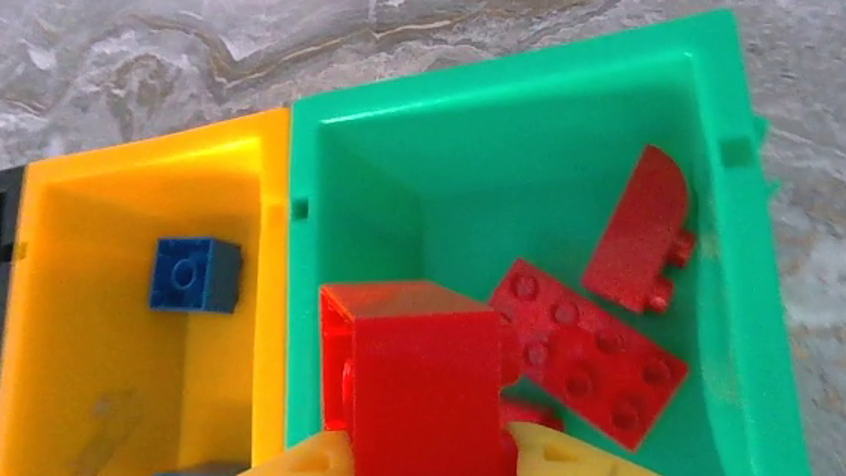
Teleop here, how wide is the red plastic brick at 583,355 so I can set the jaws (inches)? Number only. 1.2
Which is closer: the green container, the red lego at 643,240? red lego
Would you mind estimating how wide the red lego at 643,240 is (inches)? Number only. 1.0
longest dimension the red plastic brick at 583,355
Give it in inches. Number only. 2.4
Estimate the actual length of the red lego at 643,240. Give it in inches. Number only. 1.6
